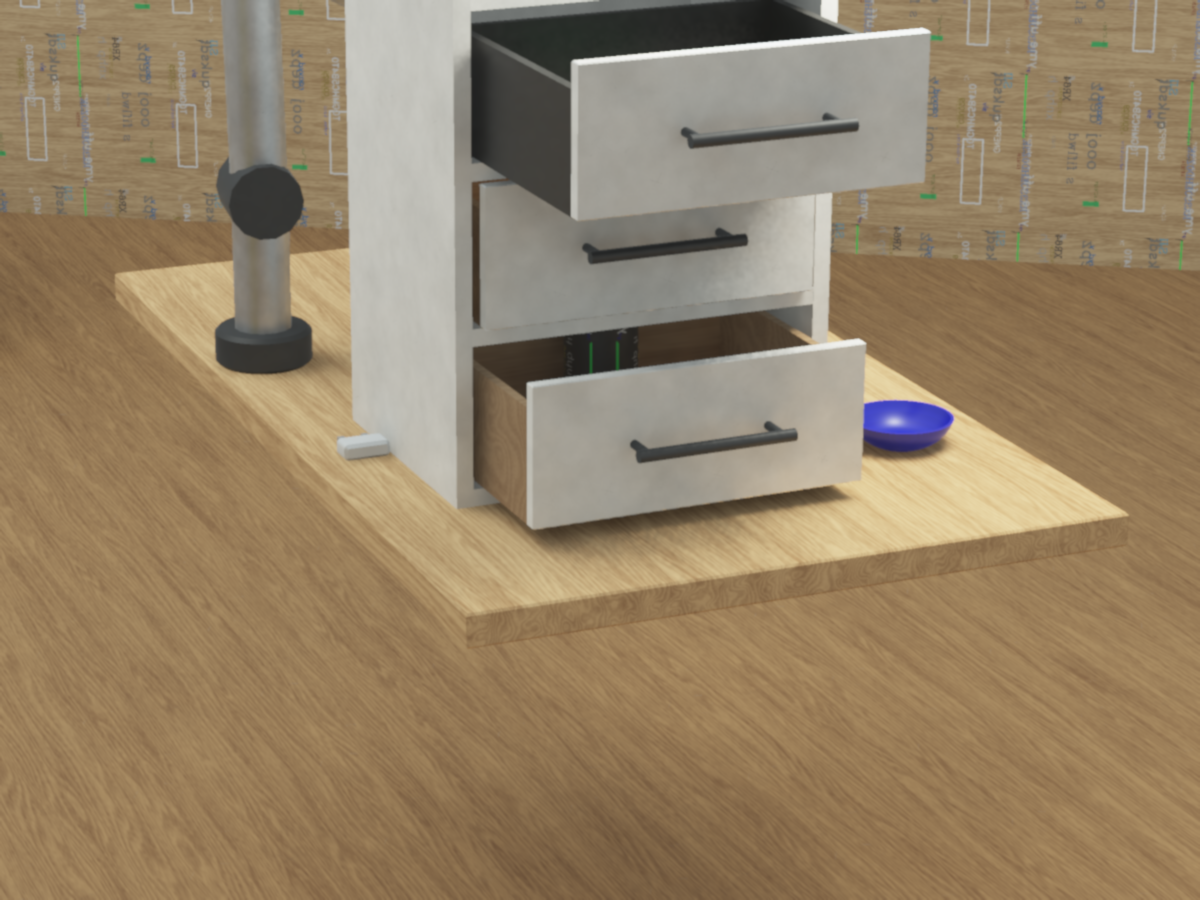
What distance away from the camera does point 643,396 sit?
2750mm

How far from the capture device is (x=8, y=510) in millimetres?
4642

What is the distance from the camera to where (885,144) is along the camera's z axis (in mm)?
2668

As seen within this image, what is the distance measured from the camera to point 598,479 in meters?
2.757

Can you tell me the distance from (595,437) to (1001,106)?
3.143 m

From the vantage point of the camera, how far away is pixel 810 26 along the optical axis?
281.9 centimetres

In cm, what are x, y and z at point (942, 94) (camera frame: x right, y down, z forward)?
(58.6, -60.8, 576.5)

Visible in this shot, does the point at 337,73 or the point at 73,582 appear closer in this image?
the point at 73,582

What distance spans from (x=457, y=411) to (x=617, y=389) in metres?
0.152

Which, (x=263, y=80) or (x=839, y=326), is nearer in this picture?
(x=263, y=80)

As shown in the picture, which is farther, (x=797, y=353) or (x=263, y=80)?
(x=263, y=80)

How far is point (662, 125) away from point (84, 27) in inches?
139.86

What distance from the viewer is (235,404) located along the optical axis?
10.301ft

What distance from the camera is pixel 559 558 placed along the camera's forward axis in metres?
2.731

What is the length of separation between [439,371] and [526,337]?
8.1 centimetres

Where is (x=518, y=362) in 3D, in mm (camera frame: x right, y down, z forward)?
(-72, -78, 2986)

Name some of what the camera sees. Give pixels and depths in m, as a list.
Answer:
- bowl [904,424]: 3.029 m

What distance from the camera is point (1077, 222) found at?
228.39 inches
